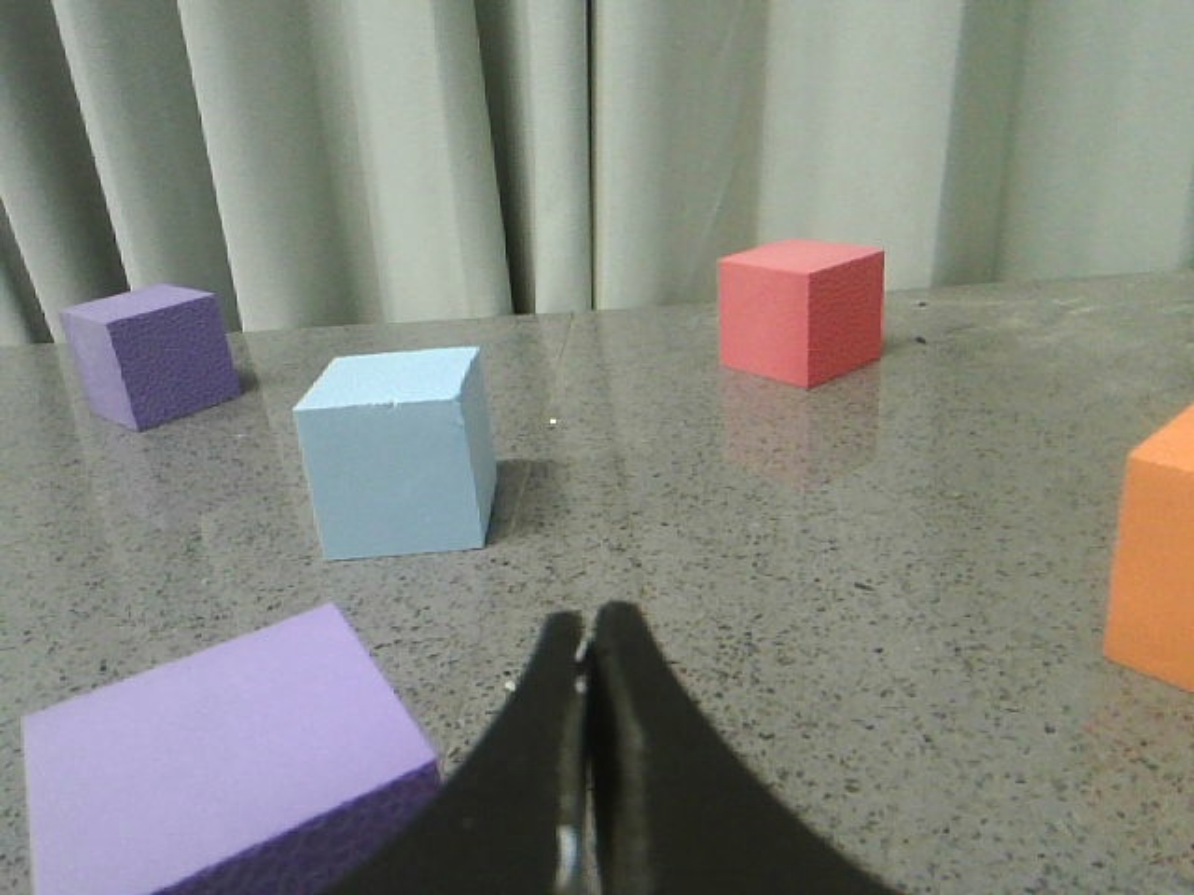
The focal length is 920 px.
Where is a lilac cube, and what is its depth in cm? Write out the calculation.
Pixel: (152, 353)
Endpoints: (80, 377), (223, 329)
Apparent size = sqrt((223 - 80)^2 + (377 - 329)^2) = 151 px
Actual size ≈ 8.0 cm
Depth = focal length * actual size / apparent size = 920 * 8.0 / 151 = 48.7 cm
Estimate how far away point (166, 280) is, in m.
0.670
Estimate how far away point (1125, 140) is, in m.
0.596
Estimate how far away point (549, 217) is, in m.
0.617
